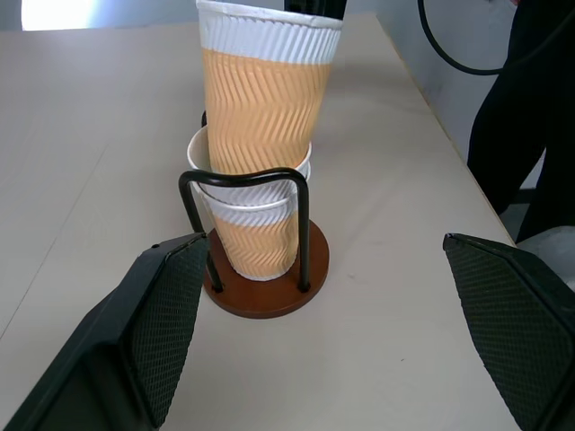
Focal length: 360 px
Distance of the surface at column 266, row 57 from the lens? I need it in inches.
6.0
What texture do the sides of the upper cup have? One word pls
ridged
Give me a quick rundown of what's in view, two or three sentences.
Paper cups are on a pale tabletop, one in a round-based holder with black rails and another tilted above it with its lower end inside the holder's cup. Two dark gripper fingers come in from the left and right edges. Behind the table on the right there's a dark cable and what looks like someone in dark clothing.
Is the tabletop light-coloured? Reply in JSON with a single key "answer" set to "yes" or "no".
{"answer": "yes"}
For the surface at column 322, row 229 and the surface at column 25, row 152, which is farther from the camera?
surface at column 25, row 152
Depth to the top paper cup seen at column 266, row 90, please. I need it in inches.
6.4
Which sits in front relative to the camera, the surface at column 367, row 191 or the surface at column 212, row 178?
surface at column 212, row 178
